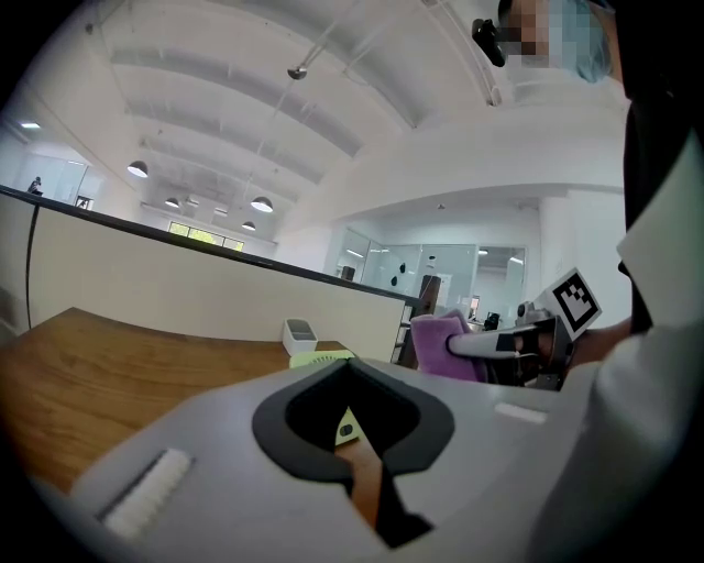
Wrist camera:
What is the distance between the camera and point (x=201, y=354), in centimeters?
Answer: approximately 32.0 centimeters
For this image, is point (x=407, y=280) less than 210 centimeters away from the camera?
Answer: no
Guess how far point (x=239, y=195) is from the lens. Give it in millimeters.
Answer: approximately 4450 millimeters
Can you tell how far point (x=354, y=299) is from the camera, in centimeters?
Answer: approximately 78.3 centimeters
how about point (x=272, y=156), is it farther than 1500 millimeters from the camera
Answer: yes
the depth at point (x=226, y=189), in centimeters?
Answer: approximately 408.7 centimeters
